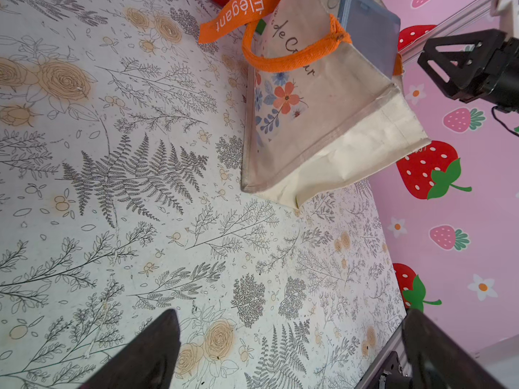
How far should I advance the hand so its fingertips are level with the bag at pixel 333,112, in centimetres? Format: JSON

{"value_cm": 24.0}

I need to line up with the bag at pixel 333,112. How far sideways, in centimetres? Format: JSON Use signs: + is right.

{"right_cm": 4.6}

